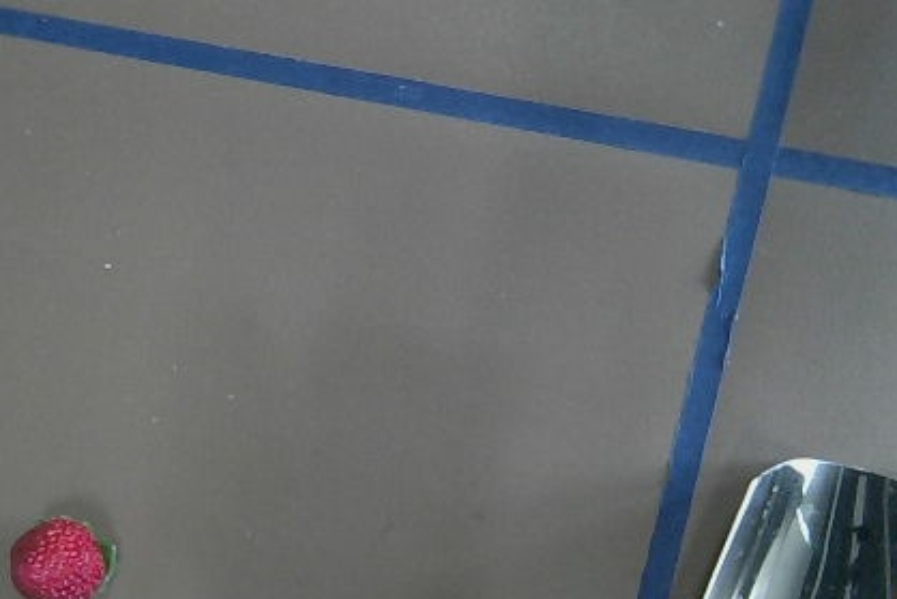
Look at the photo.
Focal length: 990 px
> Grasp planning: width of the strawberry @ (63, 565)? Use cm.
3.0
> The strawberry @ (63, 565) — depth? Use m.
0.338
